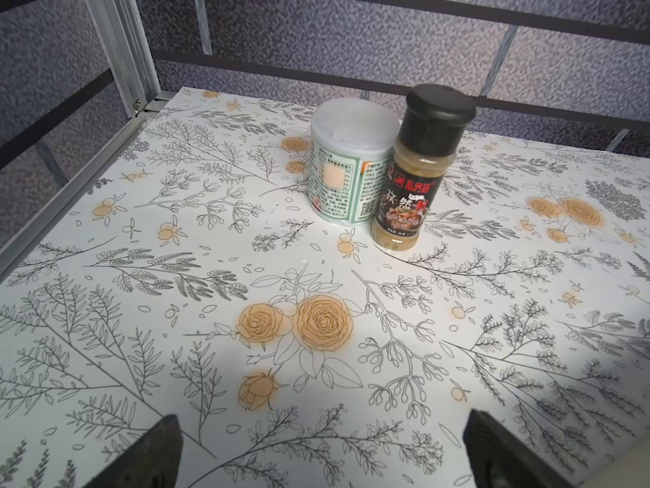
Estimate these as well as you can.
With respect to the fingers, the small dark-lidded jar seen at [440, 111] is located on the right.
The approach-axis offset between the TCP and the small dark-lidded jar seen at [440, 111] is 11 centimetres.
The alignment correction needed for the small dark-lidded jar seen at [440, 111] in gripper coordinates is 6 centimetres right and 8 centimetres up.
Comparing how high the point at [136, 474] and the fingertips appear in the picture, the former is lower.
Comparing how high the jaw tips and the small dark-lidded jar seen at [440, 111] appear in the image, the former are lower.
